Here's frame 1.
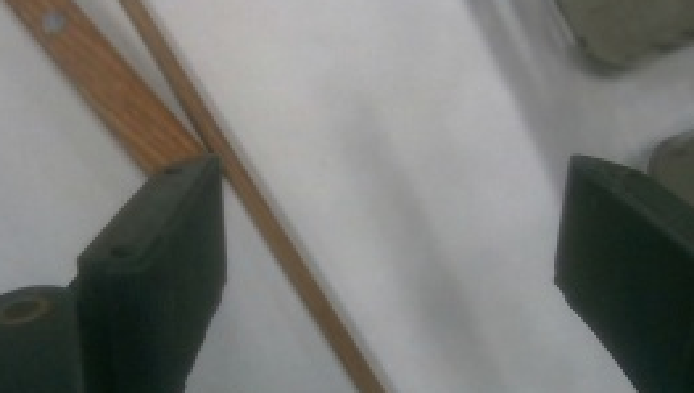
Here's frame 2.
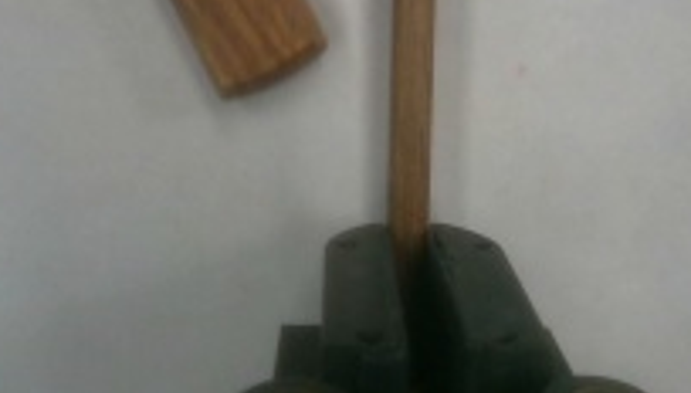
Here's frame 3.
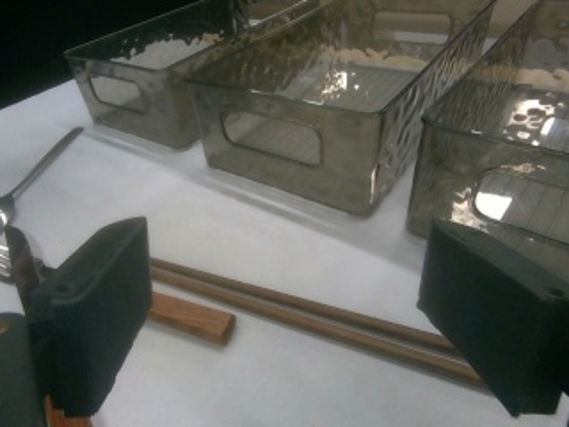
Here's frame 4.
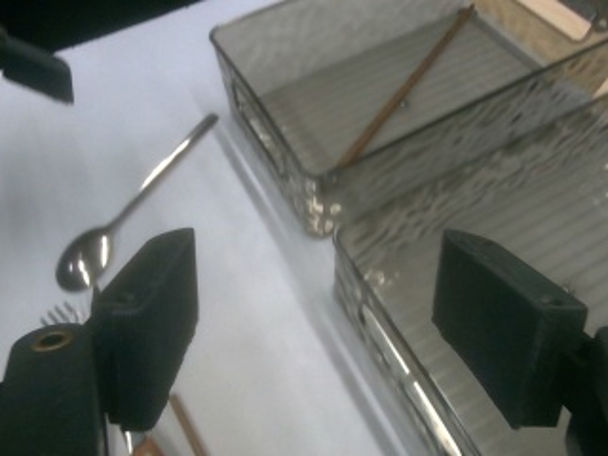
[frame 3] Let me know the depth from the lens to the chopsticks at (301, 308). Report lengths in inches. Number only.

8.4

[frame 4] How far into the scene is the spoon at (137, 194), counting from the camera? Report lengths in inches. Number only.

12.5

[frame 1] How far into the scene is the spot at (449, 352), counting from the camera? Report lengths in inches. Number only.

6.6

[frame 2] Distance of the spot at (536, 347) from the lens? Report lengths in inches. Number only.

2.7

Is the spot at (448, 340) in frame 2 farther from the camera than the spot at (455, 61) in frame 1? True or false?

False.

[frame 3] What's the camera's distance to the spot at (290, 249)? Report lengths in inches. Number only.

9.8

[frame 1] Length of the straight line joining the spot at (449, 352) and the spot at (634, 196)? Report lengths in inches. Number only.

3.9

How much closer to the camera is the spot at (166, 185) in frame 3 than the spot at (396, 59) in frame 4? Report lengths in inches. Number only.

2.5

